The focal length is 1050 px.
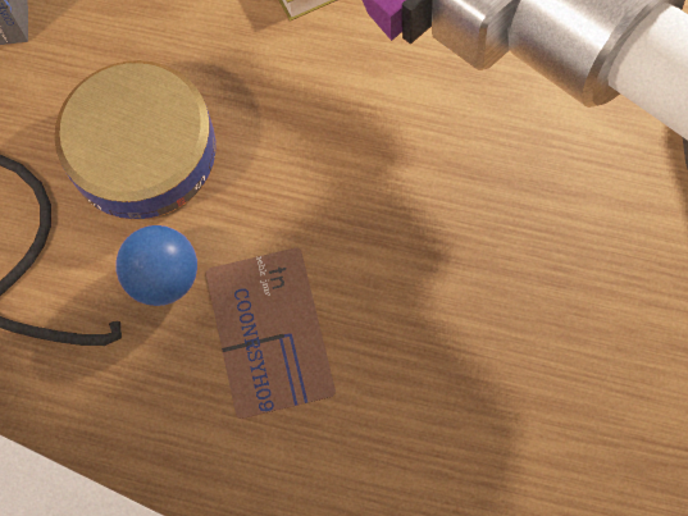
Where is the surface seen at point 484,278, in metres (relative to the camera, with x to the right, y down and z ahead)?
(0.077, 0.011, 0.571)

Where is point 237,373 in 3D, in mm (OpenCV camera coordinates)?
(-57, 61, 556)

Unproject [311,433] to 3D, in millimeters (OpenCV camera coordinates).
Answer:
(-17, 92, 546)

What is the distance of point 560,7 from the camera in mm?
434

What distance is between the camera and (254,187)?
0.592m

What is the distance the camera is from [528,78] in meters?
0.610

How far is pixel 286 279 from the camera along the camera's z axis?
573 mm

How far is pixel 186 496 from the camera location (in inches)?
21.13

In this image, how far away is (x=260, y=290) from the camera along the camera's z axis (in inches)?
22.48

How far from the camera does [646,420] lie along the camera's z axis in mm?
544

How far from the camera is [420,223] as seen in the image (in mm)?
582

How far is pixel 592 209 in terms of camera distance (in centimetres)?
58.3
